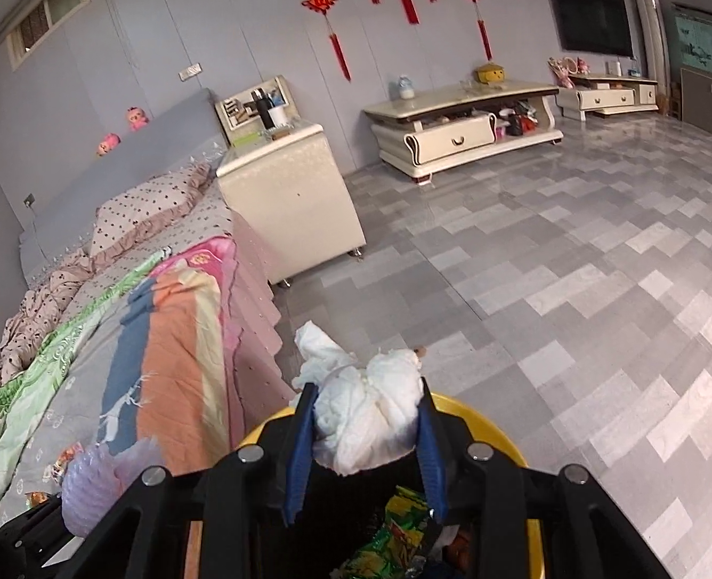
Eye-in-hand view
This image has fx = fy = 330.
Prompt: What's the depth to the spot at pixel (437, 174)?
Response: About 1941 millimeters

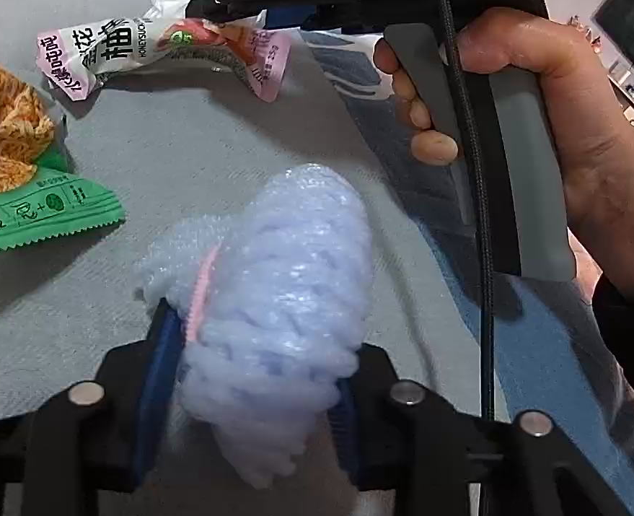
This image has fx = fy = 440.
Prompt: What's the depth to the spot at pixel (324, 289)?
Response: About 92 millimeters

